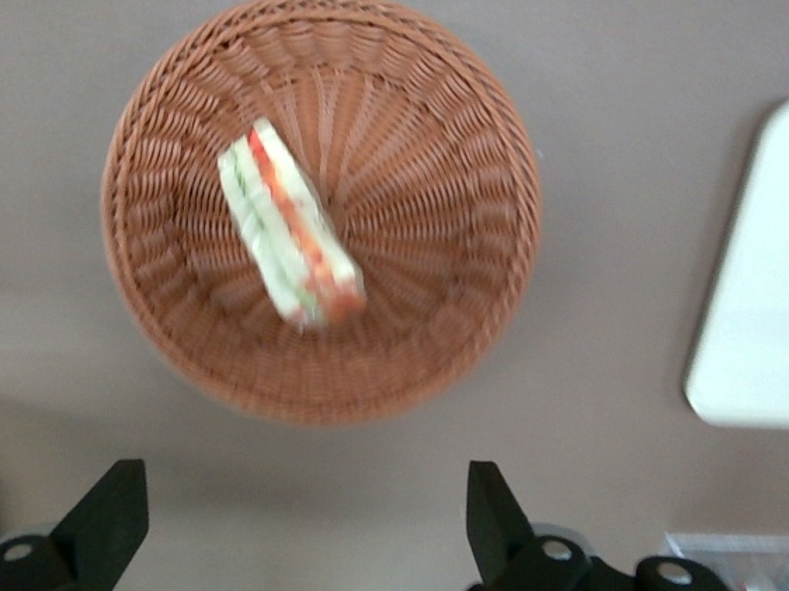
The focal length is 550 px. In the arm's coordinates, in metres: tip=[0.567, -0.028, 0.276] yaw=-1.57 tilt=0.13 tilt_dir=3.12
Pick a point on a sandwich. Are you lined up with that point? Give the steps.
Sandwich: pixel (289, 223)
Going straight down, the gripper lands at: (329, 309)
Error right in the image ≈ -0.024 m
Error up in the image ≈ 0.042 m
Image right, in the arm's axes = (cos(yaw), sin(yaw)) = (cos(-1.57), sin(-1.57)) = (0.001, -1.000)
Image up, in the arm's axes = (-sin(yaw), cos(yaw)) = (1.000, 0.001)
Move = error right × image right + error up × image up = -0.024 × (0.001, -1.000) + 0.042 × (1.000, 0.001) = (0.042, 0.024) m
New position = tip + move = (0.567, -0.028) + (0.042, 0.024) = (0.609, -0.004) m
Distance to move = √(0.042² + 0.024²) = 0.048 m
Lined up (within 0.02 m)? 0.048 ≥ 0.02, so no
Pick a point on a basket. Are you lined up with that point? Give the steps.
Basket: pixel (461, 302)
Going straight down, the gripper lands at: (329, 309)
Error right in the image ≈ 0.096 m
Error up in the image ≈ -0.032 m
Image right, in the arm's axes = (cos(yaw), sin(yaw)) = (cos(-1.57), sin(-1.57)) = (0.001, -1.000)
Image up, in the arm's axes = (-sin(yaw), cos(yaw)) = (1.000, 0.001)
Move = error right × image right + error up × image up = 0.096 × (0.001, -1.000) + (-0.032) × (1.000, 0.001) = (-0.032, -0.096) m
New position = tip + move = (0.567, -0.028) + (-0.032, -0.096) = (0.535, -0.124) m
Distance to move = √((-0.032)² + (-0.096)²) = 0.101 m
Lined up (within 0.02 m)? 0.101 ≥ 0.02, so no
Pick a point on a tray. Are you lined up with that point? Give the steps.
Tray: pixel (756, 302)
Going straight down, the gripper lands at: (329, 309)
Error right in the image ≈ 0.342 m
Error up in the image ≈ -0.041 m
Image right, in the arm's axes = (cos(yaw), sin(yaw)) = (cos(-1.57), sin(-1.57)) = (0.001, -1.000)
Image up, in the arm's axes = (-sin(yaw), cos(yaw)) = (1.000, 0.001)
Move = error right × image right + error up × image up = 0.342 × (0.001, -1.000) + (-0.041) × (1.000, 0.001) = (-0.041, -0.342) m
New position = tip + move = (0.567, -0.028) + (-0.041, -0.342) = (0.526, -0.370) m
Distance to move = √((-0.041)² + (-0.342)²) = 0.344 m
Lined up (within 0.02 m)? 0.344 ≥ 0.02, so no
